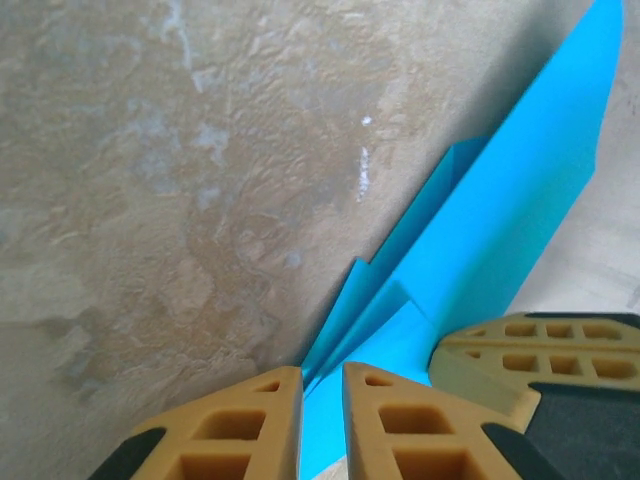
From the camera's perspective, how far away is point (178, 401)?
0.08m

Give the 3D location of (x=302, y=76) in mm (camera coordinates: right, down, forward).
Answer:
(-3, -30, 73)

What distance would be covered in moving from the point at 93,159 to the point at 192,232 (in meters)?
0.02

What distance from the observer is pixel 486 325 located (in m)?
0.14

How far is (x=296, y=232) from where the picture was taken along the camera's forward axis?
0.280 ft

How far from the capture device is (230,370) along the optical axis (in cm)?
8.8

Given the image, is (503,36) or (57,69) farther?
(503,36)

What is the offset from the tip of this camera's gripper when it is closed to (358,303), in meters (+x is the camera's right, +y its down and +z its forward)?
(0.011, -0.016, 0.011)

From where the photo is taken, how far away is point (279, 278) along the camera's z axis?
0.285 ft

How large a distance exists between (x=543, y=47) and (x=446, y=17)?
1.90 inches

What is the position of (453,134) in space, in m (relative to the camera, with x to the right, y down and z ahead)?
(0.037, -0.028, 0.106)

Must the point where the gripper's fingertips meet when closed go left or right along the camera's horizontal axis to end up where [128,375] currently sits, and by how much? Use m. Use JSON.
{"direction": "left", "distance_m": 0.036}

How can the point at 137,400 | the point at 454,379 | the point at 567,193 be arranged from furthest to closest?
the point at 567,193 > the point at 454,379 > the point at 137,400

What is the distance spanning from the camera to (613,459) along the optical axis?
0.326 feet

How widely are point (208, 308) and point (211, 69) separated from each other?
4.5 centimetres

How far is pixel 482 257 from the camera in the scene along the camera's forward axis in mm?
139

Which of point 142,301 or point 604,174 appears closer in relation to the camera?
point 142,301

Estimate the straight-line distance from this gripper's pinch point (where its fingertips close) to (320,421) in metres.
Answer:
0.03

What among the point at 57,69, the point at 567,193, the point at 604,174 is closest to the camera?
the point at 57,69

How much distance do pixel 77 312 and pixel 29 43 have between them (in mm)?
40

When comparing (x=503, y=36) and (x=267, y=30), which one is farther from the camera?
(x=503, y=36)

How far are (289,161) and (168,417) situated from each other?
52 mm

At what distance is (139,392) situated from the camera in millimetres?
76

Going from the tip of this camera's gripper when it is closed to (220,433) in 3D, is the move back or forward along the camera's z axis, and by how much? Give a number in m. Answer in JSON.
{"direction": "back", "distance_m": 0.021}

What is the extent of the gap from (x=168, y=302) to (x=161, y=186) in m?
0.02

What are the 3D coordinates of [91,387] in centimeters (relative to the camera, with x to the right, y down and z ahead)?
(-4.0, 2.7, 6.9)

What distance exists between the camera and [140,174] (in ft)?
0.20
